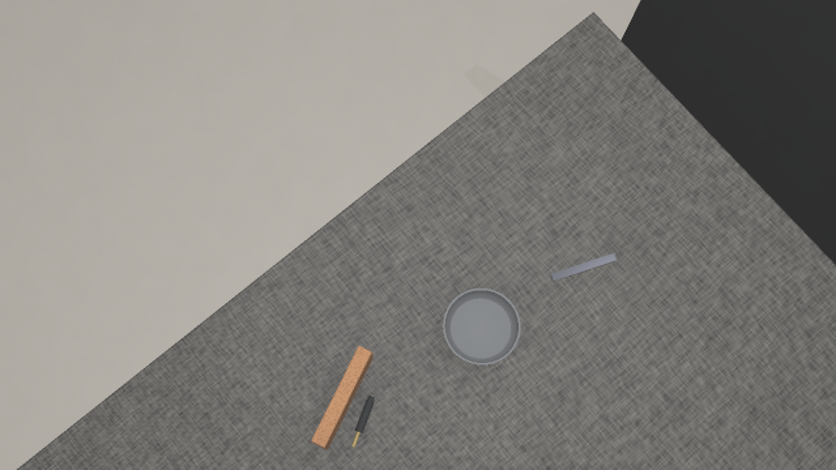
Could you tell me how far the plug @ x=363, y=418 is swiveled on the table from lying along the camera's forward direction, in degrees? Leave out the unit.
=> 16
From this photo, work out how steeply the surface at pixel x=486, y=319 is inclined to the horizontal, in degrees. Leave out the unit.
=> 0
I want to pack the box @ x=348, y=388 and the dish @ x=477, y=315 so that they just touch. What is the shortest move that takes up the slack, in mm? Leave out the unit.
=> 83
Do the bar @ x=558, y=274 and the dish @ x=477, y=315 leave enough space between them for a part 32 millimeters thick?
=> yes
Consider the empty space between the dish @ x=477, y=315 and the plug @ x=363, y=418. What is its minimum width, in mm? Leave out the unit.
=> 101
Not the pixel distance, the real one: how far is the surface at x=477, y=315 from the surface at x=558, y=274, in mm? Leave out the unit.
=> 106
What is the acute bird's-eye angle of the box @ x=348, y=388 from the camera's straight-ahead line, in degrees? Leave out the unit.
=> 21
